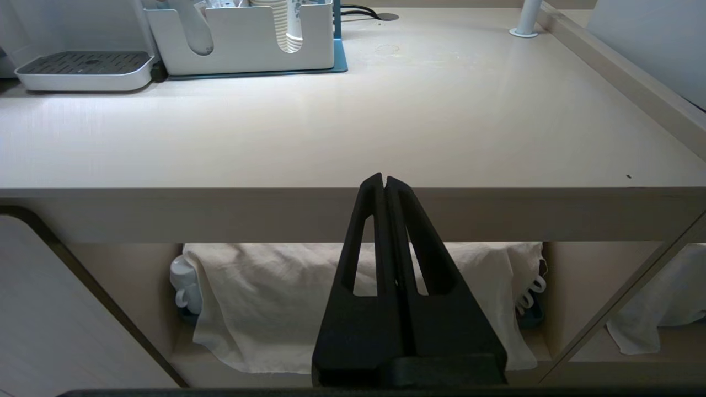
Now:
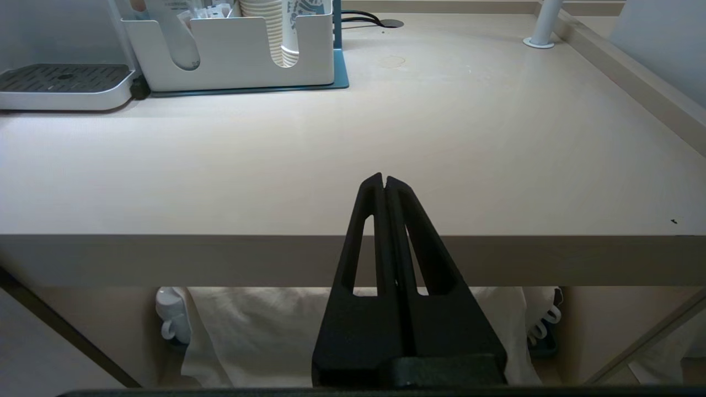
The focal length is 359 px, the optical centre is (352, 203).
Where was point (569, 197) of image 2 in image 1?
[540, 159]
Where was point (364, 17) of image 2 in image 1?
[362, 11]
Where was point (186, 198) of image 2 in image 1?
[205, 161]
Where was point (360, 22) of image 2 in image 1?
[359, 15]
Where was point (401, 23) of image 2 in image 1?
[396, 16]
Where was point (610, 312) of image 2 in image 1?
[588, 277]
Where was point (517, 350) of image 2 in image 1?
[505, 317]
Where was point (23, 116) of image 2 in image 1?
[56, 96]
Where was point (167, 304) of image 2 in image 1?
[180, 274]
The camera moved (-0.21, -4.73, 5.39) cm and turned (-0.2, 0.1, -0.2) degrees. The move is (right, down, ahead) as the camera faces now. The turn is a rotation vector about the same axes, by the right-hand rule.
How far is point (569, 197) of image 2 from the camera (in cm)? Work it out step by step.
In image 1: (540, 159)
Lens distortion: small
With the camera's turn undone = (540, 159) rotated by (0.2, -0.1, 0.2) degrees = (539, 158)
Parallax in y = 158 - 197 = -39 px
Pixels from centre = 158 - 203 = -45 px
Depth = (focal length × move down - pixels from centre × move ahead) / parallax = (359 × (-4.73) - (-45) × 5.39) / (-39) = (-1698.07 - (-242.55)) / (-39) = -1455.52 / (-39) = 37.3 cm
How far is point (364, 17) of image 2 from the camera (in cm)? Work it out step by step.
In image 1: (362, 11)
Lens distortion: small
With the camera's turn undone = (362, 11) rotated by (0.2, -0.1, 0.2) degrees = (362, 9)
Parallax in y = 9 - 17 = -8 px, too small to triangulate
Estimated depth ≈ 77.5 cm
